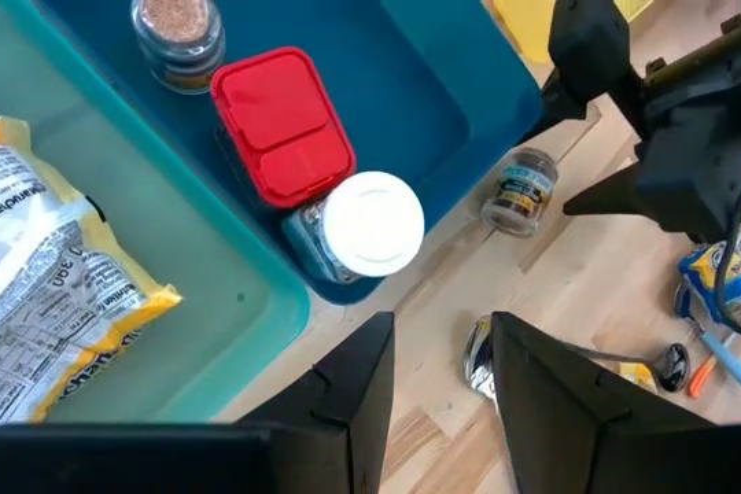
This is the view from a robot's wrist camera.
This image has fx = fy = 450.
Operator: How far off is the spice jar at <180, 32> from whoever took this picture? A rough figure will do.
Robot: 8 inches
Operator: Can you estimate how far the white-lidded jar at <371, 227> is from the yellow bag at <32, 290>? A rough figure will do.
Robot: 6 inches
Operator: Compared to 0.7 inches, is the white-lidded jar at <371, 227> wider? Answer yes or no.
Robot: Yes
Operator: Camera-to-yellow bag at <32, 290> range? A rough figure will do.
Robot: 7 inches
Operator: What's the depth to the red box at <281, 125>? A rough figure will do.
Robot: 8 inches
